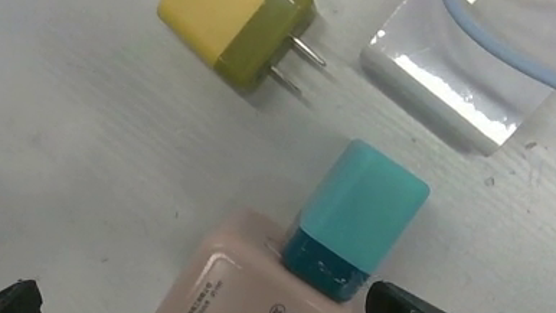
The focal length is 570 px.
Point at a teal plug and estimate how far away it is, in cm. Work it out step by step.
Location: (366, 201)
Endpoints: (308, 282), (394, 161)
Span in pixels = √((394 − 308)² + (282 − 161)²) = 148 px
Physical span ≈ 4.5 cm
Depth = focal length × physical span / span in pixels = 570 × 4.5 / 148 = 17.3 cm
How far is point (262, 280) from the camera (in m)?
0.18
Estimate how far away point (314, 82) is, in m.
0.22
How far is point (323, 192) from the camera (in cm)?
17.6
